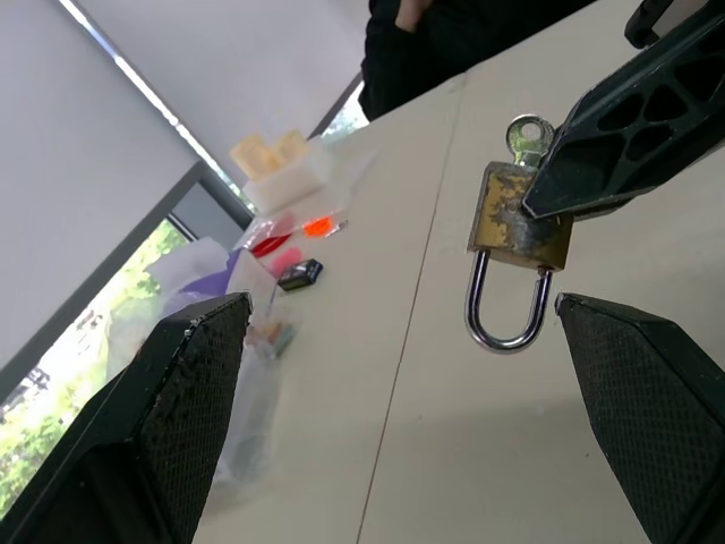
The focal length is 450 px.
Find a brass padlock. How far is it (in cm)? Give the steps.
Pixel: (510, 237)
Opposite edges: (494, 350), (547, 123)
Size in the image = √((547 − 494)² + (350 − 123)²) = 233 px
Physical size ≈ 5.9 cm
Depth = focal length × physical size / size in the image = 450 × 5.9 / 233 = 11.4 cm
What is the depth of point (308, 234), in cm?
54.9
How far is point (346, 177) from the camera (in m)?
0.625
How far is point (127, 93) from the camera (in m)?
0.871
